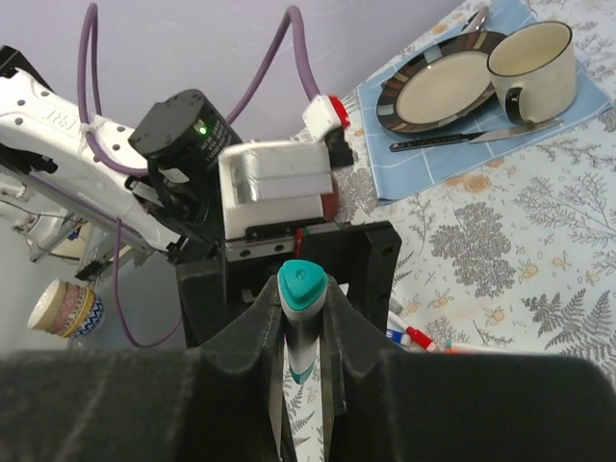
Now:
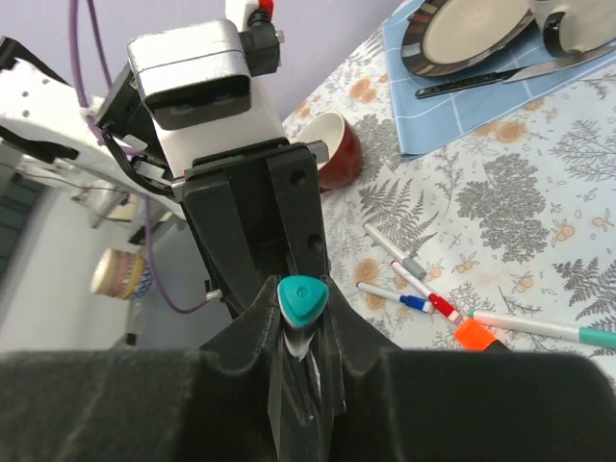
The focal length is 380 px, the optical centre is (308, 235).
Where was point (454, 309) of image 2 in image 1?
[432, 341]
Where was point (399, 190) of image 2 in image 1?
hidden
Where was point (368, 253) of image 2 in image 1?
hidden
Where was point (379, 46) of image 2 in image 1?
[354, 105]
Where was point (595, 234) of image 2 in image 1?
[555, 272]
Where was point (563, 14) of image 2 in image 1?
[520, 90]
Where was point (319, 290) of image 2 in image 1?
moved
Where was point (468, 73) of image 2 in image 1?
[437, 133]
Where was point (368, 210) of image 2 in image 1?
hidden
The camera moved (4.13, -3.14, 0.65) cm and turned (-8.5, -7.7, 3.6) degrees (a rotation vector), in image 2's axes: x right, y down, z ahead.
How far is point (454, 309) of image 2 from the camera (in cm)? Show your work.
Same point in image 1: (432, 341)
Lens distortion: small
Corrected for the turn = (432, 341) rotated by (8.5, 7.7, -3.6) degrees = (492, 277)
Disparity in x = 492 − 454 = 38 px
Pixels from centre = 492 − 308 = 184 px
Depth = (focal length × move right − pixels from centre × move ahead) ÷ disparity = (380 × 4.13 − 184 × 0.65) ÷ 38 = (1569.4 − 119.6) ÷ 38 = 1449.8 ÷ 38 = 38.2 cm
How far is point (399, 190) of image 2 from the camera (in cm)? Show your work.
Same point in image 1: hidden, so can't triangulate
Depth ≈ 51.5 cm
